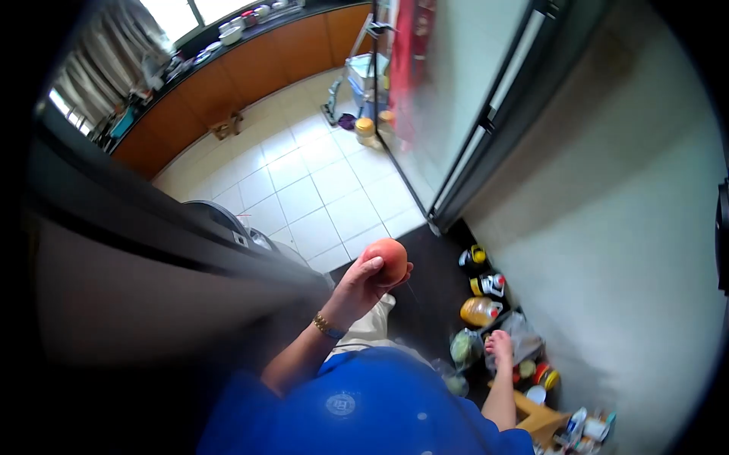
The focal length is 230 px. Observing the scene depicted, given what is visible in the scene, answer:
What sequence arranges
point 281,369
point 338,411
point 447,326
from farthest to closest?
point 447,326 > point 281,369 > point 338,411

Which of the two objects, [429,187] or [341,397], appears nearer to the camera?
[341,397]

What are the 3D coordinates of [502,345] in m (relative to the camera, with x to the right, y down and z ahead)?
(0.383, 0.338, 0.586)

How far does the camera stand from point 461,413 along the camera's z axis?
0.225m

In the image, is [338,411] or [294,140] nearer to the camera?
[338,411]

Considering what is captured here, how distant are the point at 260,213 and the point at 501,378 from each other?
1810 millimetres

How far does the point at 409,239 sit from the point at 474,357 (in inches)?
36.18

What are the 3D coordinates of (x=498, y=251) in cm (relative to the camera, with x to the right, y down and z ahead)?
(69.0, 9.0, 120.7)

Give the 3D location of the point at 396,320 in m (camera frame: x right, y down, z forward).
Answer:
(0.128, 0.582, 1.531)

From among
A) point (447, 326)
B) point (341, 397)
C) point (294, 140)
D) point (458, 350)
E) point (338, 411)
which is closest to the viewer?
point (338, 411)

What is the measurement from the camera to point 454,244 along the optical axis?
1561 millimetres

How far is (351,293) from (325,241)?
1.229 meters

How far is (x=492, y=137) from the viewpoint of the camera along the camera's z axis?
26.68 inches

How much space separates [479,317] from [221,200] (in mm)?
2104

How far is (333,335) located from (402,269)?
17.1 centimetres

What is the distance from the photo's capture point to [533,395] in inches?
36.59

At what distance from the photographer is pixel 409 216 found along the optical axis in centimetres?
159.7

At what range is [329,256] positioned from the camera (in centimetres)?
154.8

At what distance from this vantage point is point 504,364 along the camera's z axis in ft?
1.700

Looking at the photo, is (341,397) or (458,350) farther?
(458,350)

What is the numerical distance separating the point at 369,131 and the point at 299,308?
4.625 ft

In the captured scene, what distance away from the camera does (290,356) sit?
0.351 metres

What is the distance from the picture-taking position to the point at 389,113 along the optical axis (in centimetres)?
148.5
